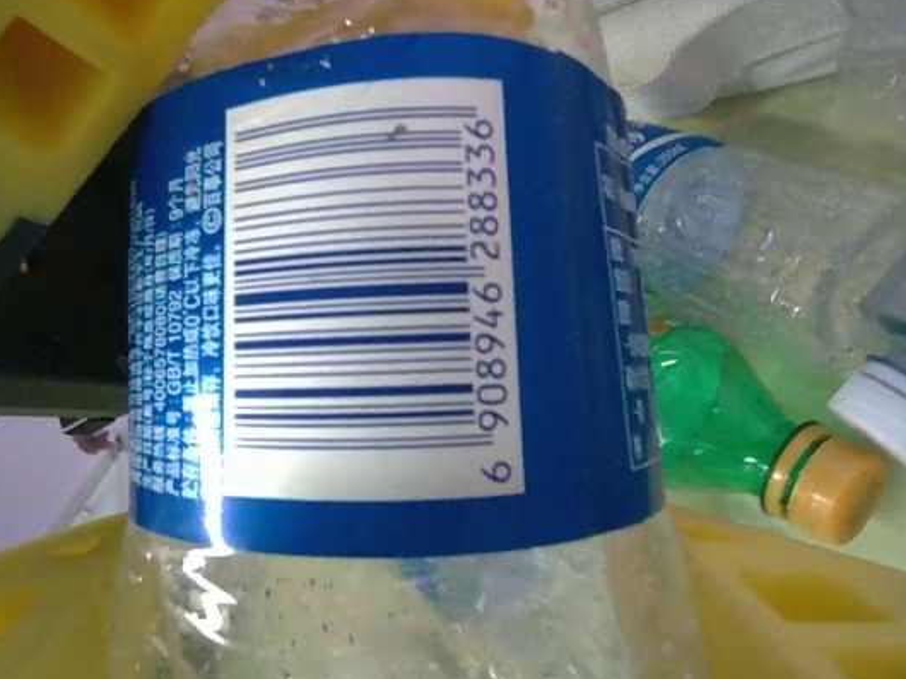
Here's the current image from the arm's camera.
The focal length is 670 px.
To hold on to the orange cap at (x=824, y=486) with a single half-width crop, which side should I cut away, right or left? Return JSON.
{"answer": "left"}

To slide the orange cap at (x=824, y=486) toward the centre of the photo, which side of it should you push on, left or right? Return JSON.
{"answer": "right"}

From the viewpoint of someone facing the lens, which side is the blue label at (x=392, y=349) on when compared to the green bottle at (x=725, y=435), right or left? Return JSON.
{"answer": "right"}

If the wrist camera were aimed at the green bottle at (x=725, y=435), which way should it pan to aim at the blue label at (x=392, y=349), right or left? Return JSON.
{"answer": "left"}

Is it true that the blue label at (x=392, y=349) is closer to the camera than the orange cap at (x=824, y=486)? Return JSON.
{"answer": "yes"}

